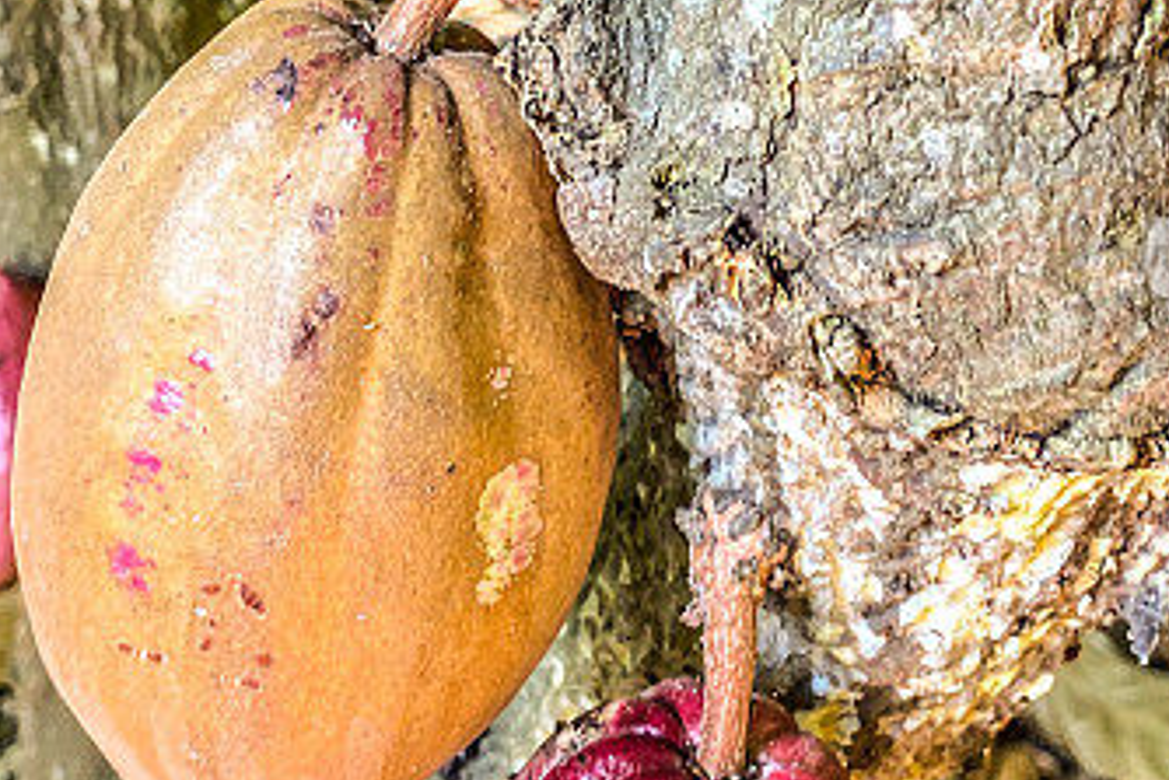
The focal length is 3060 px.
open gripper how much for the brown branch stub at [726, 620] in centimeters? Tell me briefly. Looks like 1.2 centimeters.
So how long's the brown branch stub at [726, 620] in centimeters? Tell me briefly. Somewhere around 5.6 centimeters.
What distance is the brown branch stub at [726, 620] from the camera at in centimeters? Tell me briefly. Depth: 60.2 centimeters.
